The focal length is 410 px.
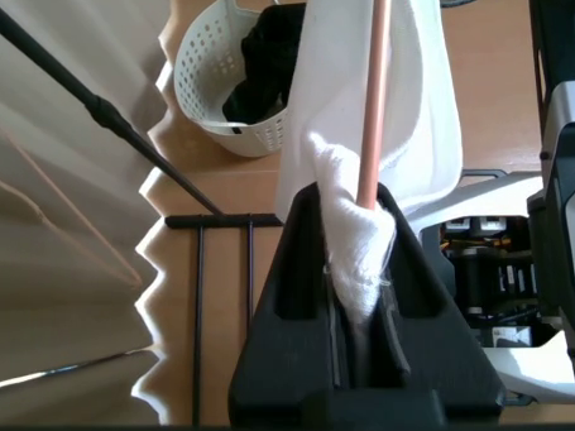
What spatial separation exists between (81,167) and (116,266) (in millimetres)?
313

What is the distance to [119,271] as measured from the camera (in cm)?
114.0

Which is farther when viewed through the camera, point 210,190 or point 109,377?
point 210,190

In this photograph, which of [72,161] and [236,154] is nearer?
[72,161]

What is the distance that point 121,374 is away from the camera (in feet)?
3.709

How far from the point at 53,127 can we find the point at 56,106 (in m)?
0.041

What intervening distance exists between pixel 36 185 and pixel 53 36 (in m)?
0.284

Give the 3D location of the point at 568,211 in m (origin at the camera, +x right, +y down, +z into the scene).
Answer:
(0.303, -0.004, 0.425)

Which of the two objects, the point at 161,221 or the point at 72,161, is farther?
the point at 161,221

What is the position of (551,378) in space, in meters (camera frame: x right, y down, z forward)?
(0.618, 0.382, 0.922)

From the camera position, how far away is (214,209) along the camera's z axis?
131.2cm

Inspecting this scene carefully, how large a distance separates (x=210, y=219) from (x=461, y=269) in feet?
2.618

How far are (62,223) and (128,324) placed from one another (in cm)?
43.2

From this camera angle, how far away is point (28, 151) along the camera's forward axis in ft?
2.487

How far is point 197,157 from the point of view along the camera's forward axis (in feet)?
4.803

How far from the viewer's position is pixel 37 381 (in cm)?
81.1

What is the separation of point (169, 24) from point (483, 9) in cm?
111.1

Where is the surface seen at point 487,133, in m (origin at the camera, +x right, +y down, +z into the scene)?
(0.680, -0.280, 1.356)

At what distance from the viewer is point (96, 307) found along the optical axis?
1043mm

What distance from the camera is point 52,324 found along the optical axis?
86.2cm

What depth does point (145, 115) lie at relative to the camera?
1.210 meters
